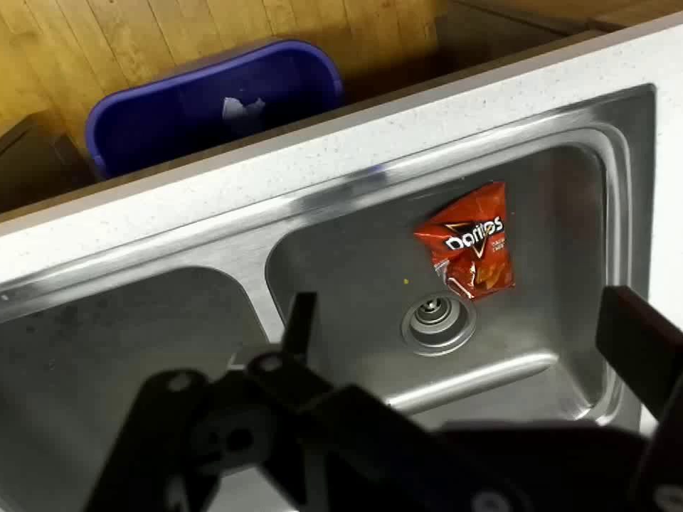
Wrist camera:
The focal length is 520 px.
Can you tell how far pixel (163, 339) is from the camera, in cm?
~69.3 cm.
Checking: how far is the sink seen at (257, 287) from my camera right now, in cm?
~52.2 cm.
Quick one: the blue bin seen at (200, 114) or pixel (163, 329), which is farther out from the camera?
The blue bin seen at (200, 114).
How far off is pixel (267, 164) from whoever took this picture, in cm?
~45.4 cm.
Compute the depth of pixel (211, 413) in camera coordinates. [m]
~0.106 m.
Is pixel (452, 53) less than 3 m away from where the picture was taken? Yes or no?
Yes.
